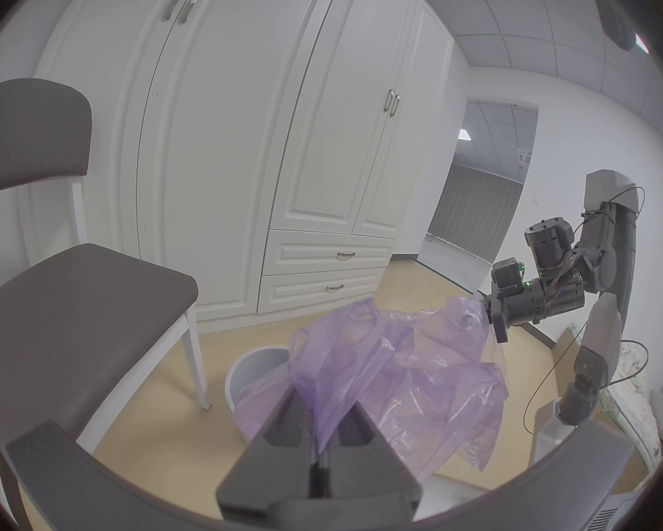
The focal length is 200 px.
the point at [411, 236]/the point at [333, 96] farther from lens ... the point at [411, 236]
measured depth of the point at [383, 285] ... 161.3 cm
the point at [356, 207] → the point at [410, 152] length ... 43.0 cm
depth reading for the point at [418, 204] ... 219.7 cm
